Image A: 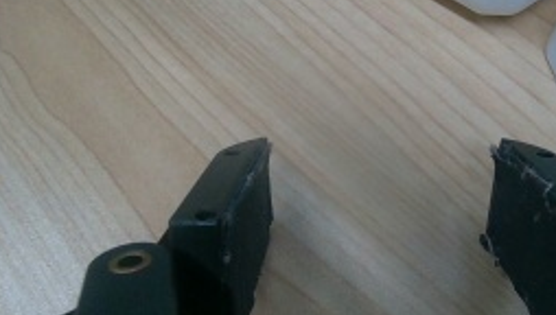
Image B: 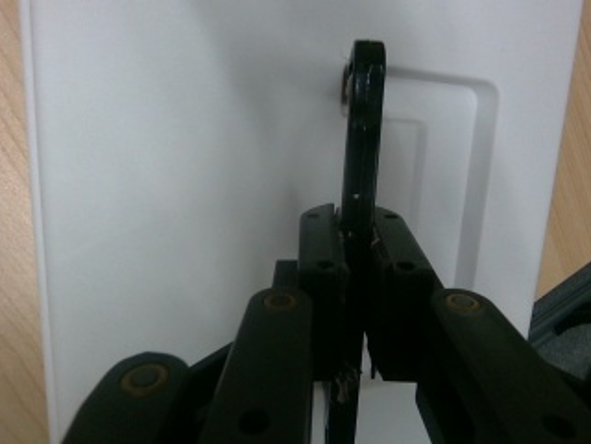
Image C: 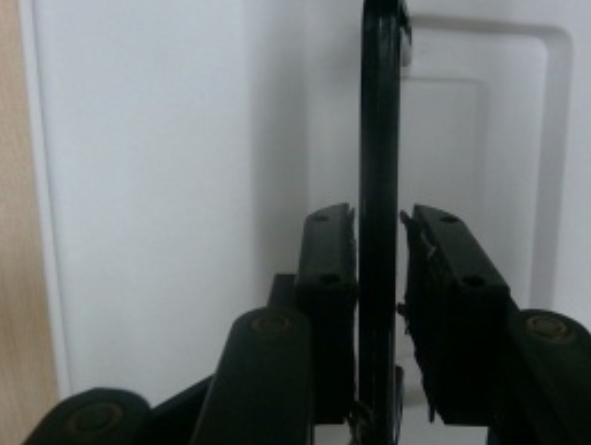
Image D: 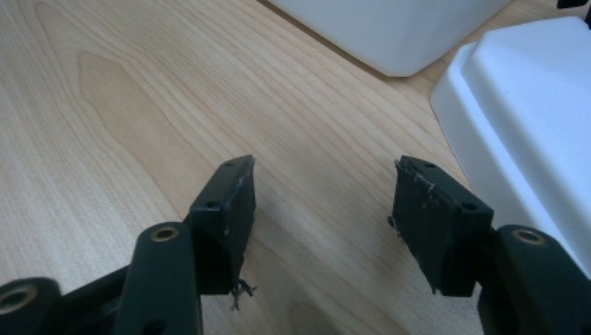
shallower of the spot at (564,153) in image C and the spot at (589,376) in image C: the spot at (589,376) in image C
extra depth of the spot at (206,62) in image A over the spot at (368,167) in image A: 22 mm
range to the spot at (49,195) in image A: 119 mm
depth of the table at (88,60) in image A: 141 mm
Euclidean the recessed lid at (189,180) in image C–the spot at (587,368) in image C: 95 mm
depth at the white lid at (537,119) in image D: 94 mm
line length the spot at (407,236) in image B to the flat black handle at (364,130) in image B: 26 mm
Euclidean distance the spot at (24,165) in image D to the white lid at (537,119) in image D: 184 mm
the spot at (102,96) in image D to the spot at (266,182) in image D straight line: 88 mm
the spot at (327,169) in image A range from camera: 115 mm
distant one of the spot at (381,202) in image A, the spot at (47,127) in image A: the spot at (47,127) in image A
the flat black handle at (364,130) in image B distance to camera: 86 mm
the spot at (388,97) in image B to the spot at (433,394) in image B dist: 117 mm
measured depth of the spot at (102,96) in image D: 136 mm
